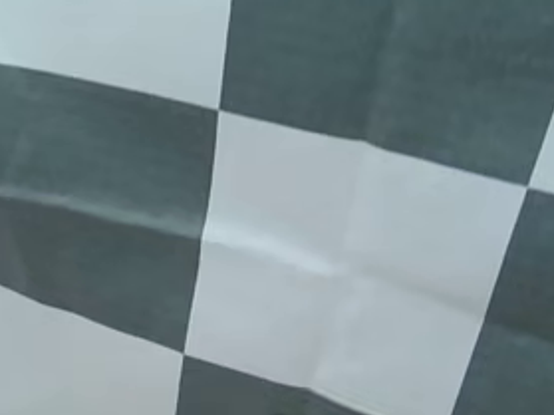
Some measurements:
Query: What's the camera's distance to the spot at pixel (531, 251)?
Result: Somewhere near 387 millimeters.
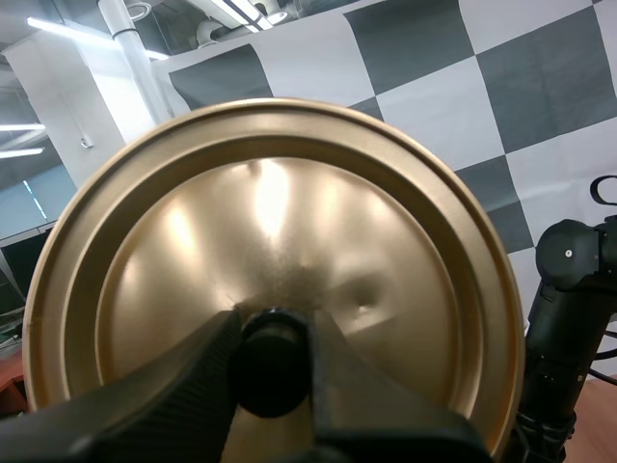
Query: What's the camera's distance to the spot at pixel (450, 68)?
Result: Somewhere near 571 millimeters.
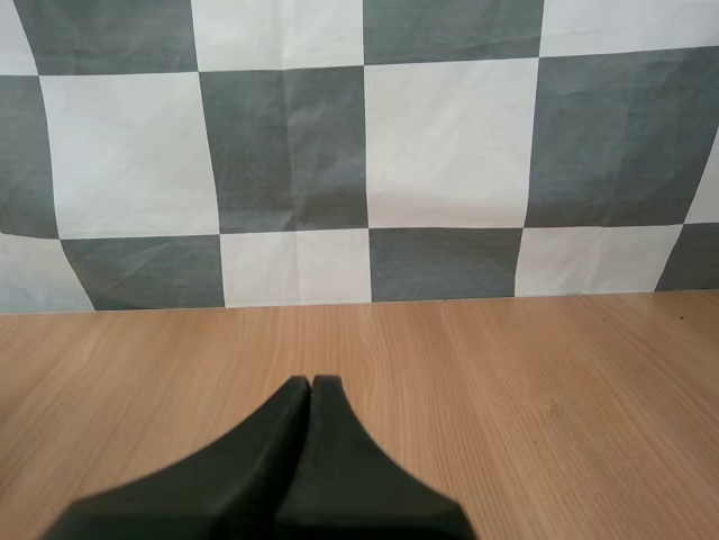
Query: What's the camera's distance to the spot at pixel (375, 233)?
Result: Somewhere near 455 millimeters.
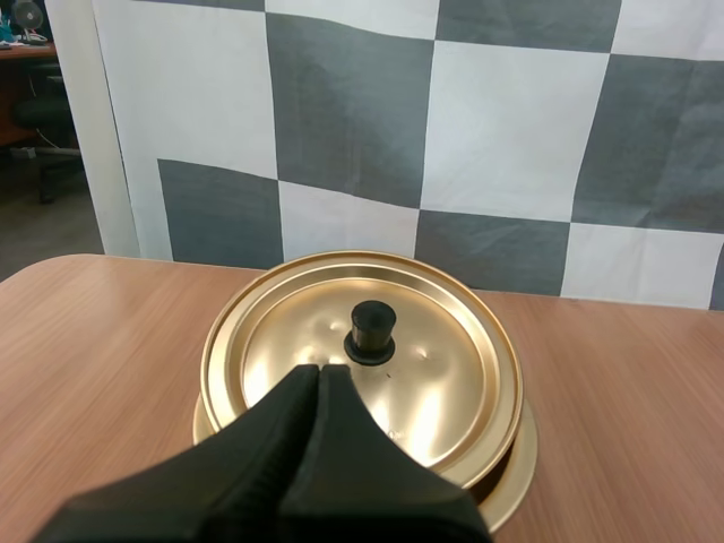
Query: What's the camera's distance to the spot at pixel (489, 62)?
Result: Somewhere near 404 millimeters.
